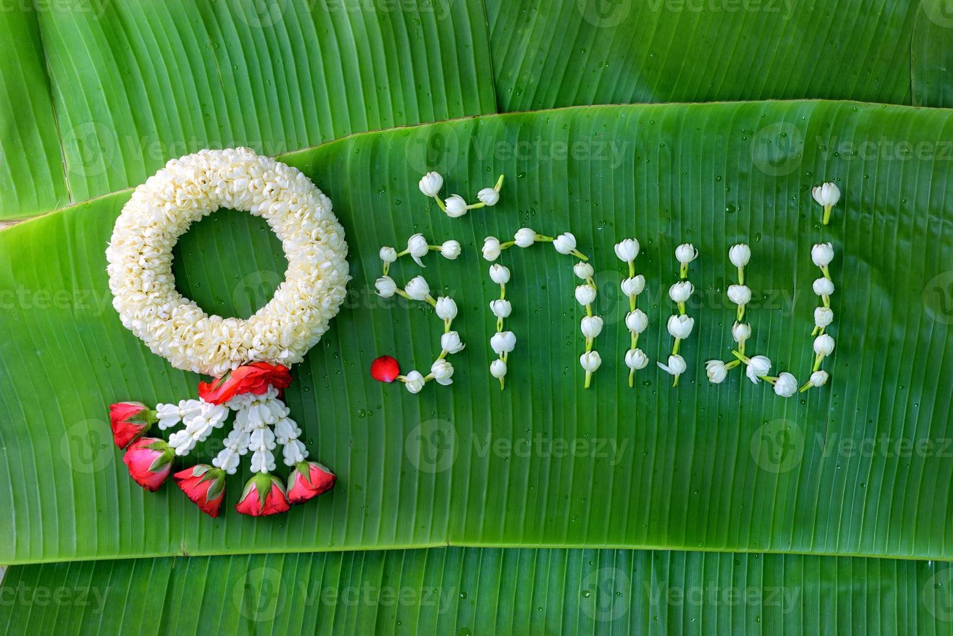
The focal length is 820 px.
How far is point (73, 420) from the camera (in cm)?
45.5
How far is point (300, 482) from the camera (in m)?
0.443
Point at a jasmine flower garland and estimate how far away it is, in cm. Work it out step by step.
Pixel: (226, 339)
Opposite edges: (217, 514), (226, 150)
Apparent size = sqrt((226 - 217)^2 + (514 - 150)^2) = 364 px
Physical size ≈ 19.0 cm
Depth = focal length * physical size / apparent size = 820 * 19.0 / 364 = 42.8 cm
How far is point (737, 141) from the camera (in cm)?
44.1
